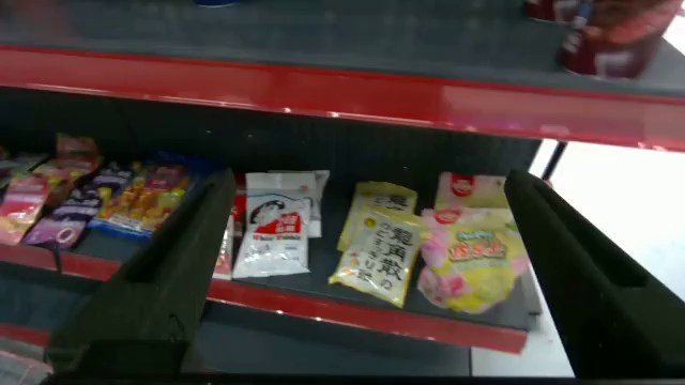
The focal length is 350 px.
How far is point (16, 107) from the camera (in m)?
0.86
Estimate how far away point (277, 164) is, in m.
0.83
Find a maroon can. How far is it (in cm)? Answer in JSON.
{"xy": [619, 27], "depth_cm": 25.8}
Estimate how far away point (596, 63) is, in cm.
27.8
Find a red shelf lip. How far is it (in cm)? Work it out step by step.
Location: (527, 111)
Endpoints: (340, 117), (344, 70)
Size in the image = √((344 - 340)² + (117 - 70)²) = 47 px
Real size ≈ 4.0 cm
Depth = focal length × real size / size in the image = 350 × 4.0 / 47 = 29.8 cm
